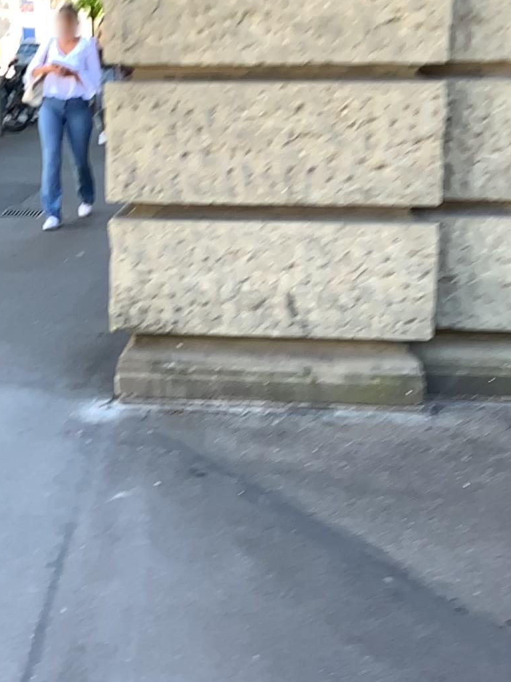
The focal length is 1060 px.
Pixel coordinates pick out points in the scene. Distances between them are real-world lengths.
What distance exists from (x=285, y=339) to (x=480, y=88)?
1.18 metres

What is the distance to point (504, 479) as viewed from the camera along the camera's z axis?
11.7 feet

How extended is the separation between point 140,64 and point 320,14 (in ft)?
2.20

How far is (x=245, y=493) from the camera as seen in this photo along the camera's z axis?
134 inches

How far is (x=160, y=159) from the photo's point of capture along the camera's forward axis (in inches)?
153

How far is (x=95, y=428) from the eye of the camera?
12.9 ft

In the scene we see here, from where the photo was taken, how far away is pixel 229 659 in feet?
8.17

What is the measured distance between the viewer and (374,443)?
3845 mm

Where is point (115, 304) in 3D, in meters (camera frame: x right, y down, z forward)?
(-0.54, -0.14, 4.09)

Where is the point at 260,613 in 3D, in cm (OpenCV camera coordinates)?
(1, 68, 269)

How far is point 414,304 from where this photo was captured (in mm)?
4045

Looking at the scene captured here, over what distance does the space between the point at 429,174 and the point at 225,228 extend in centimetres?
78

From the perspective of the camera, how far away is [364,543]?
3095mm

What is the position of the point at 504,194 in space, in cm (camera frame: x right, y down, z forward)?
(94, -55, 404)

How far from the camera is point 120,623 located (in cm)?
262
